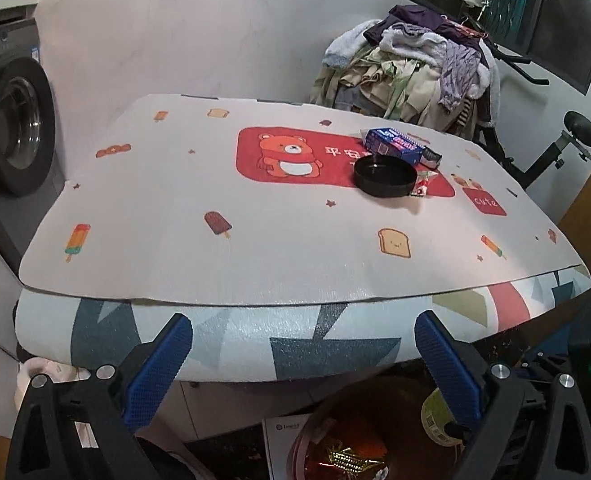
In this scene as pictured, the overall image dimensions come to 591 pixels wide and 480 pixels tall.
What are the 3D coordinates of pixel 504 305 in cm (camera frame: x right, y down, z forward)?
(27.0, 8.6, 27.6)

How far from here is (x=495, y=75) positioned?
2.465 ft

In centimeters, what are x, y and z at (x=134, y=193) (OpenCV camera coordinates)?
(-19.7, -5.6, 29.5)

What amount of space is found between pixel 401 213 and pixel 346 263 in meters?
0.135

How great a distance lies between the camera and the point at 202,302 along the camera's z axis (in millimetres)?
222

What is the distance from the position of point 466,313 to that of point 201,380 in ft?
0.907

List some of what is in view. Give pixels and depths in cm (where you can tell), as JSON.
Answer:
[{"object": "table", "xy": [258, 227], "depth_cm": 29.4}, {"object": "black lid", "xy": [384, 176], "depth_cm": 39.3}, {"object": "small wrapper", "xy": [421, 185]}, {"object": "washing machine", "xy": [2, 125]}, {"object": "blue box", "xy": [393, 146], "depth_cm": 42.8}]

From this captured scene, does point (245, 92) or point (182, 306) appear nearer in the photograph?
point (182, 306)

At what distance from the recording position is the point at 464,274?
29.6 centimetres

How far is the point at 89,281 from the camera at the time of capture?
0.207m

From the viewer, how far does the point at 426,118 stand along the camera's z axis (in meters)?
0.825

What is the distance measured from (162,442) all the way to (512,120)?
201.5 cm

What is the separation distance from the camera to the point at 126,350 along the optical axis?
0.601ft

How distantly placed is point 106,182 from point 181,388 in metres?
0.518

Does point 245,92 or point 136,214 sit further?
point 245,92

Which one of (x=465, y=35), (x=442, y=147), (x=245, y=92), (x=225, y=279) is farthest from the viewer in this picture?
(x=245, y=92)

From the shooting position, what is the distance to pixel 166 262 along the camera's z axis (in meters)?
0.241

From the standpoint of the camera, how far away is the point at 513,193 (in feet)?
1.689
